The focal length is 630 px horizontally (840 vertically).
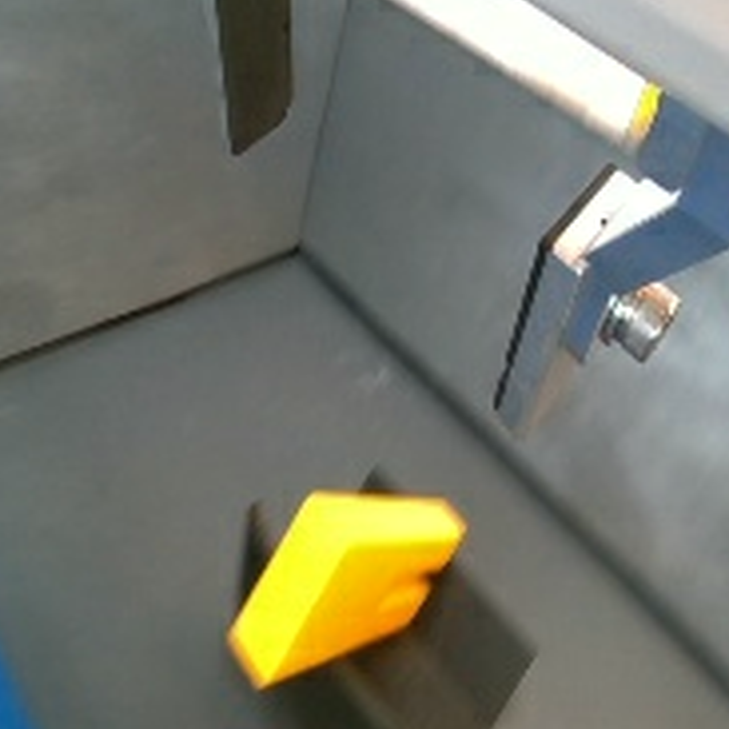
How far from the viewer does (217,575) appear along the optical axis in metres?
0.35

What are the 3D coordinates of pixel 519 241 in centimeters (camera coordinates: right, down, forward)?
(12.3, -7.4, 50.2)

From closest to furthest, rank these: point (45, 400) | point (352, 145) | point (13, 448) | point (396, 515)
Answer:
1. point (396, 515)
2. point (13, 448)
3. point (45, 400)
4. point (352, 145)

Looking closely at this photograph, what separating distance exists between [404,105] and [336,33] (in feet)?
0.34

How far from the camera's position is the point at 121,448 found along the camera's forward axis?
39.2cm

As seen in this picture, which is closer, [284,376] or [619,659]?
[619,659]

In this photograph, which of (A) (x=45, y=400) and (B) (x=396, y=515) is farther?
(A) (x=45, y=400)

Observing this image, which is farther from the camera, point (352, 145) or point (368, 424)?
point (352, 145)

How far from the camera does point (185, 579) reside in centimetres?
34.6

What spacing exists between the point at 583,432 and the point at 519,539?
0.253ft

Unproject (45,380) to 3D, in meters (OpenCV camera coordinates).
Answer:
(-0.215, 0.008, 0.410)

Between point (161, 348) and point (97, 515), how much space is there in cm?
12.5

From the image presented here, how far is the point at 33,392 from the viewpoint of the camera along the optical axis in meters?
0.40

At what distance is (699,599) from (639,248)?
14.88 inches

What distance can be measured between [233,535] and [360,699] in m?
0.14

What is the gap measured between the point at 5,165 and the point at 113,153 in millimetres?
76

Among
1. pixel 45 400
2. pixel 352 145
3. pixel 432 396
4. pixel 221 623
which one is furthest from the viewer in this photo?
pixel 352 145

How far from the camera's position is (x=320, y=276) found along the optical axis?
0.56 metres

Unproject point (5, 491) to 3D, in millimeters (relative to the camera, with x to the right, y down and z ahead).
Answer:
(-208, 56, 351)

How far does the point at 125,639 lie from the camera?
1.038ft

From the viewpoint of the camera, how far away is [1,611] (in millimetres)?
309

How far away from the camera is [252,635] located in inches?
8.85

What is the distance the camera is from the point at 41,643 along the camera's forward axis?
0.30m
